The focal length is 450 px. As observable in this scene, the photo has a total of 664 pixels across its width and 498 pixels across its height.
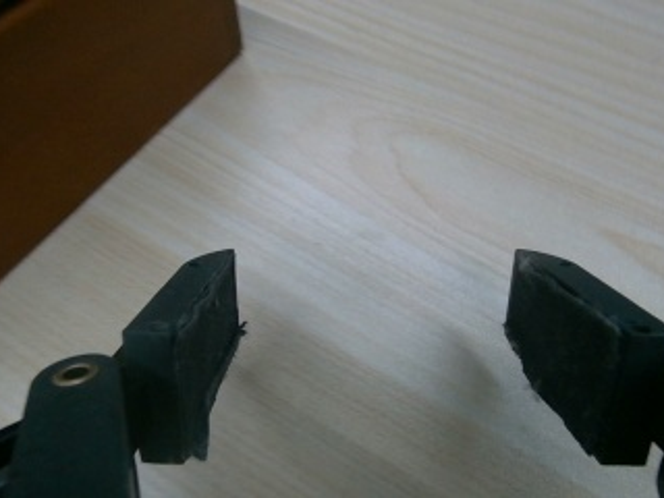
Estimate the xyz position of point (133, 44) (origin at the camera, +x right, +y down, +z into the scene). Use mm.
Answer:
(-52, -54, 119)

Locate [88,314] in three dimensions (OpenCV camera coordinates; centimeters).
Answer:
(-6.2, 1.7, 11.5)

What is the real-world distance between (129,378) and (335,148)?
9.7 cm

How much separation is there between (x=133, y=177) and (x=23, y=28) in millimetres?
49

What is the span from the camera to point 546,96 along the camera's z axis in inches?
6.12

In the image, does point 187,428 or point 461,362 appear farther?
point 461,362

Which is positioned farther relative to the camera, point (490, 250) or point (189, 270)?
point (490, 250)

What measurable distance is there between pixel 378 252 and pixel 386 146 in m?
0.038

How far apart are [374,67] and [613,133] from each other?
0.083m

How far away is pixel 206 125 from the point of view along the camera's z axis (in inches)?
5.71

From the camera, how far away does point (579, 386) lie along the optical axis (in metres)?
0.073

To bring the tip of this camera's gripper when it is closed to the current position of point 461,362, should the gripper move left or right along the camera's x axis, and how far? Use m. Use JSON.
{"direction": "right", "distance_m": 0.023}

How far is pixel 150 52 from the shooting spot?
0.410 ft

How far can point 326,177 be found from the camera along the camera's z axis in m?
0.137

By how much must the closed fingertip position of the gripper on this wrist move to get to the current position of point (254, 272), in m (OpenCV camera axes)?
(-0.030, 0.000, 0.009)

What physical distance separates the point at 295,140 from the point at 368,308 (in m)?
0.060

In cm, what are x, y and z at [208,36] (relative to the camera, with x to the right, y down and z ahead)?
(-3.9, -6.8, 14.3)

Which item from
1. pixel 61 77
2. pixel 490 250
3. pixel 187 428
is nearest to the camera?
pixel 187 428

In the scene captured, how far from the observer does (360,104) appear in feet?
0.497

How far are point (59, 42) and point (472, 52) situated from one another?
0.133 metres

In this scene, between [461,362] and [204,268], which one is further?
[461,362]

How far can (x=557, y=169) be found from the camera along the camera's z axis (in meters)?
0.140

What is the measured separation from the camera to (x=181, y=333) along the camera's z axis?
0.066 metres

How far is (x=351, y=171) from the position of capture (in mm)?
138

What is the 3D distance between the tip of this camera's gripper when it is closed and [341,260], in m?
0.014

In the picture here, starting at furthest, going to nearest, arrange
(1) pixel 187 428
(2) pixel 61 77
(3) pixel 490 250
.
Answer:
(3) pixel 490 250, (2) pixel 61 77, (1) pixel 187 428

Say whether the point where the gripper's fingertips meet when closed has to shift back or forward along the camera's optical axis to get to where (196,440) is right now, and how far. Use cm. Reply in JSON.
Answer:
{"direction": "back", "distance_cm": 4.1}
